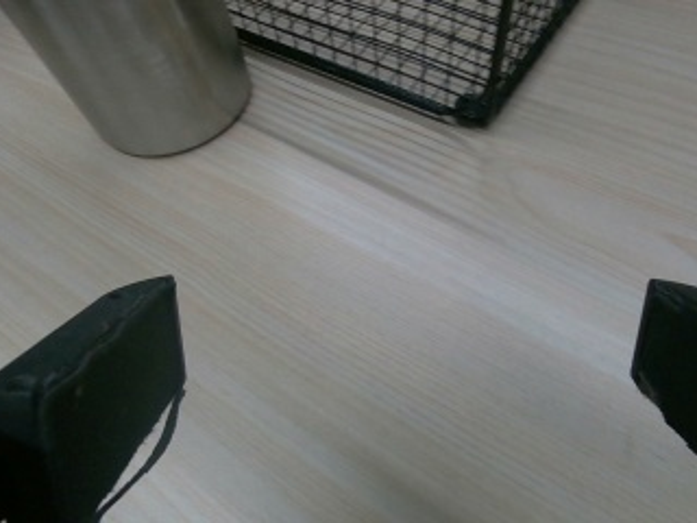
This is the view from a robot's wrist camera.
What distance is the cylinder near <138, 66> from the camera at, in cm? About 20.0 cm from the camera.
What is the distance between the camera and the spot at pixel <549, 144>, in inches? The depth is 8.8 in.
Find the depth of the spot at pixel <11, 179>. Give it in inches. Somewhere near 9.7 in.
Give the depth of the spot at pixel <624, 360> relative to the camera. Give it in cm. 16.7 cm from the camera.
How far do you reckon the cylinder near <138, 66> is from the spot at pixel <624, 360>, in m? I get 0.224 m.
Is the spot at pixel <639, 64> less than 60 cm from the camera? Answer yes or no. Yes
